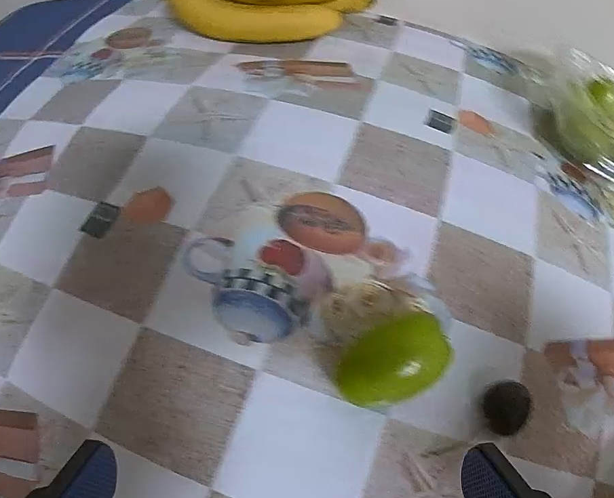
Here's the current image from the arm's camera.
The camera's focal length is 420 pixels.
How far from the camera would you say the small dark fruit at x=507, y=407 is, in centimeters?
16.9 centimeters
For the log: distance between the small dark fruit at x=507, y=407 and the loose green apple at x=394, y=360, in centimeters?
6.4 centimeters
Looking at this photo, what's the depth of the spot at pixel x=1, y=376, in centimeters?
17.9 centimeters
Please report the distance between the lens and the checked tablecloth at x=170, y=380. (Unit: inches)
7.3 inches
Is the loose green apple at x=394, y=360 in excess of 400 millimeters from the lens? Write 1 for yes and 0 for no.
0
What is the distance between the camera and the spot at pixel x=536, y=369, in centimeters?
19.7 centimeters
